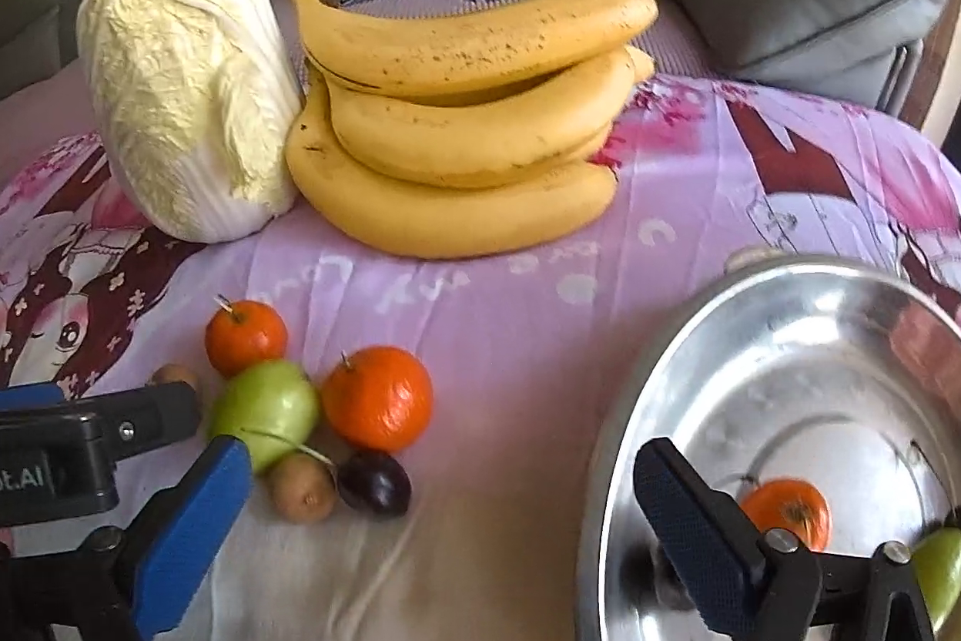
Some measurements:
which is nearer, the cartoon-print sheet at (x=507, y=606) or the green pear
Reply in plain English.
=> The cartoon-print sheet is nearer the lens.
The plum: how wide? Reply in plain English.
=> Something like 27 millimetres.
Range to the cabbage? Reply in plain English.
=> About 164 millimetres from the camera.
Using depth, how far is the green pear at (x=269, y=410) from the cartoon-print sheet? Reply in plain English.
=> About 108 millimetres, straight-line.
